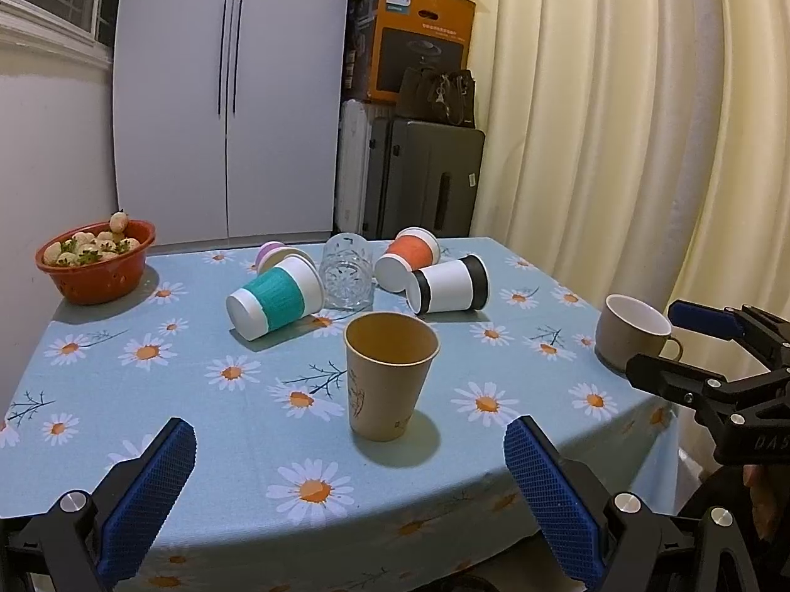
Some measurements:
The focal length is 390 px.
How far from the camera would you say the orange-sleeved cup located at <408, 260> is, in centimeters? Roughly 51.3 cm.
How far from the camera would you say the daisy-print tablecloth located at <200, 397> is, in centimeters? Roughly 32.7 cm.
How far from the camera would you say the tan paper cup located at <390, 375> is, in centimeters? Roughly 25.9 cm.
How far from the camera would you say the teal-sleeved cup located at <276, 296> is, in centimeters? Roughly 39.6 cm.
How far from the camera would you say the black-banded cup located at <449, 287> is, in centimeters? Roughly 45.9 cm.
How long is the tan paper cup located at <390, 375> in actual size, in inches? 4.0 in end to end.
